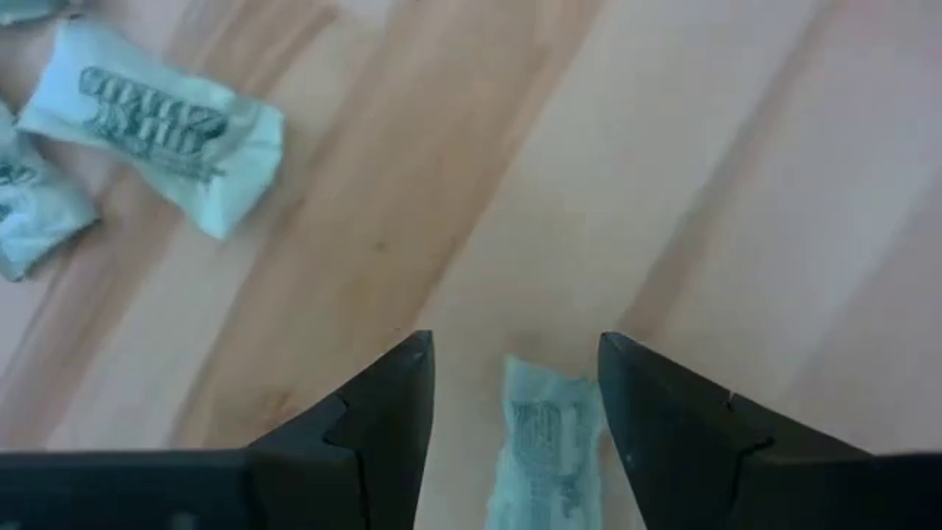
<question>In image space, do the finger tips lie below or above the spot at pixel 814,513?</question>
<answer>Above.</answer>
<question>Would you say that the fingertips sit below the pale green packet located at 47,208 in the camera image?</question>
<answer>Yes.</answer>
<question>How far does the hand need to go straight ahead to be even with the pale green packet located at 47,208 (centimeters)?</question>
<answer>1.9 cm.</answer>
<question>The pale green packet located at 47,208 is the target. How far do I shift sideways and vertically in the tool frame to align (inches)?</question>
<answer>Left by 4.6 in, up by 1.2 in.</answer>
